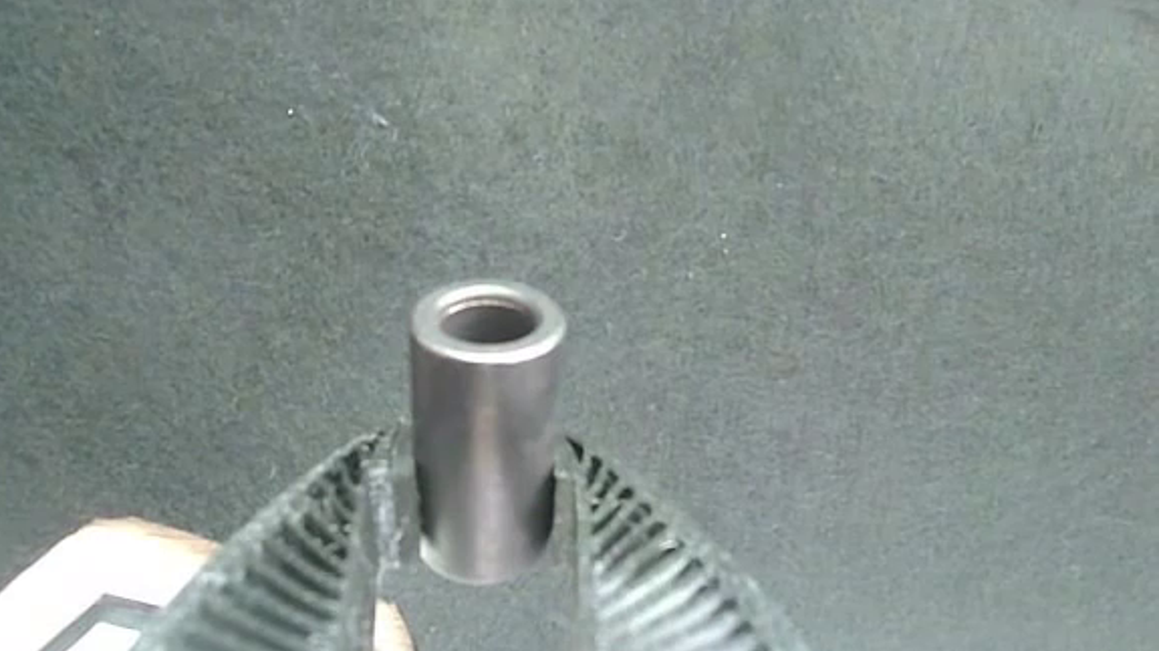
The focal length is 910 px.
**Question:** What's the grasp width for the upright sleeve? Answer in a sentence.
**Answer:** It measures about 0.019 metres.

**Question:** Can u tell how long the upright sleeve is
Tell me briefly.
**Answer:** Estimated 0.041 metres.

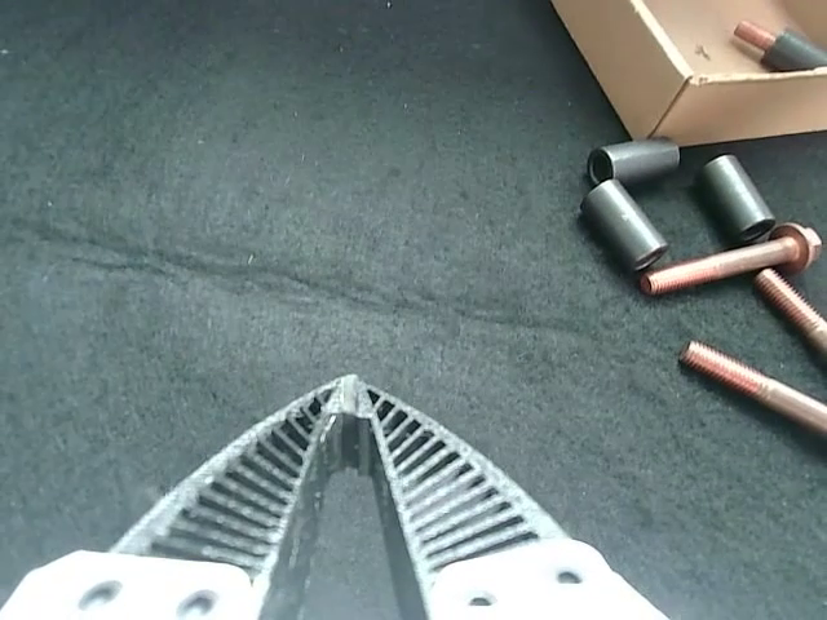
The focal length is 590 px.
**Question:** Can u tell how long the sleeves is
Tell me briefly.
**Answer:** Estimated 0.035 metres.

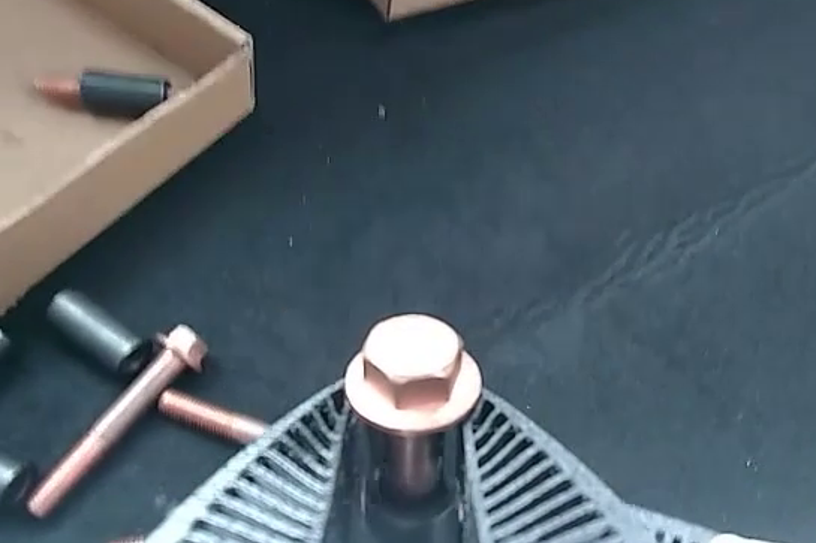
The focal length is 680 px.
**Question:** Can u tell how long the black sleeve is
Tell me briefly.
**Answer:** Estimated 0.037 metres.

